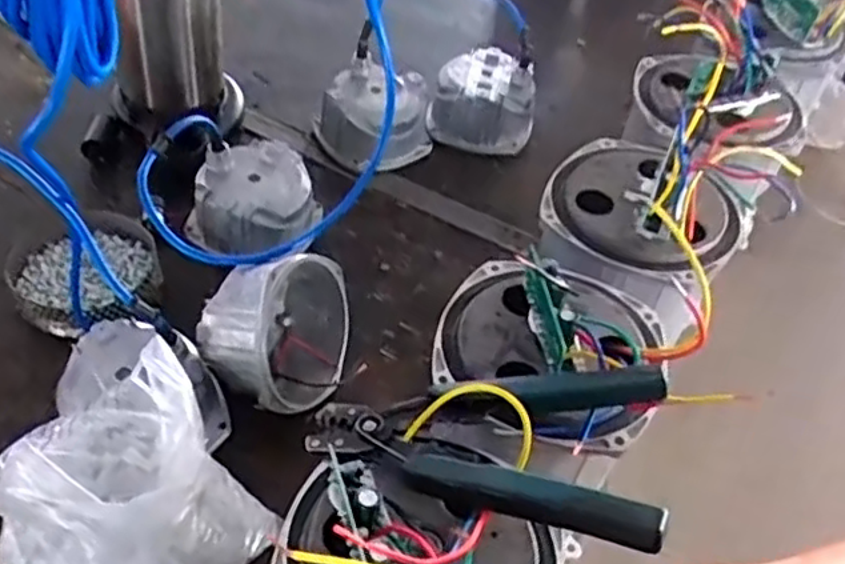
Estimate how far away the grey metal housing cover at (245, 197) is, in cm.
81.9
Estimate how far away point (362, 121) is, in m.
0.895
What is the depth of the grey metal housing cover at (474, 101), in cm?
95.9
